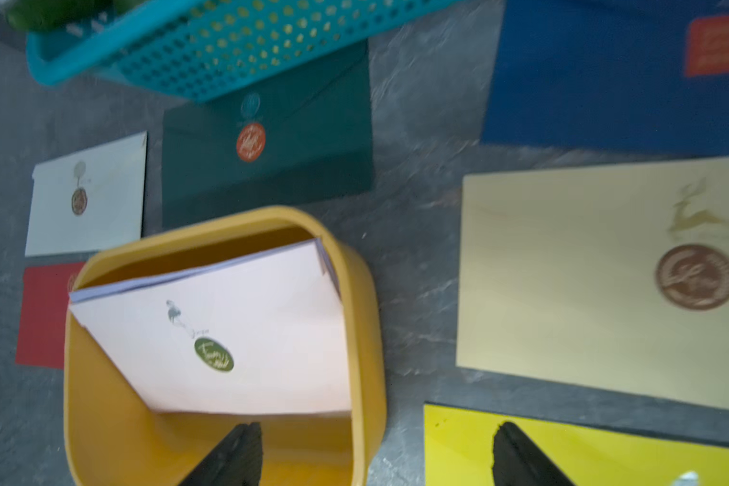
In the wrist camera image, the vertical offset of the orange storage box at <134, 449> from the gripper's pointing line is 150 millimeters down.
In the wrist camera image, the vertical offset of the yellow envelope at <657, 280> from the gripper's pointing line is 6 millimeters up.
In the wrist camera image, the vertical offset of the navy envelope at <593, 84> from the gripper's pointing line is 88 millimeters up.
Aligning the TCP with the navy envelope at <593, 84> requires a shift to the right.
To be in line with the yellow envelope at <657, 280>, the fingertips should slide 141 millimeters to the right.
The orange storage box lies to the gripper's left.
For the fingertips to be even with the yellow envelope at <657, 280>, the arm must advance 78 millimeters.
